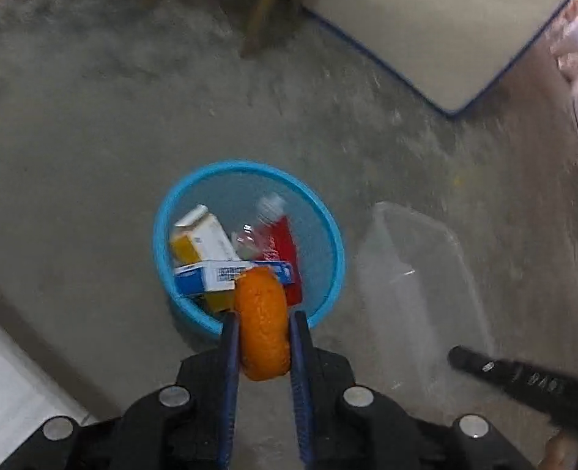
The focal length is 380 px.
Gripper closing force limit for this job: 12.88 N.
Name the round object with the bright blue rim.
A bowl or shallow tub

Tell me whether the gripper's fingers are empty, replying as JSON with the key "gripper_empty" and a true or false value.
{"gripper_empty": false}

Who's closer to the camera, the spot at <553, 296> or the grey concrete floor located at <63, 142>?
the grey concrete floor located at <63, 142>

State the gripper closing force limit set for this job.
The gripper closing force limit is 12.88 N.

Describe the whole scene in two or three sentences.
A dark two-fingered gripper holds an orange object above a round container with a blue rim, which has several small packages inside. The container sits on a grey floor, and a clear, translucent plastic container lies to its right. Parts of pale objects show at the top right and bottom left edges.

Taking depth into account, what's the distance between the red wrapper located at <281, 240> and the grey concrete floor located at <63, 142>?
around 48.9 centimeters

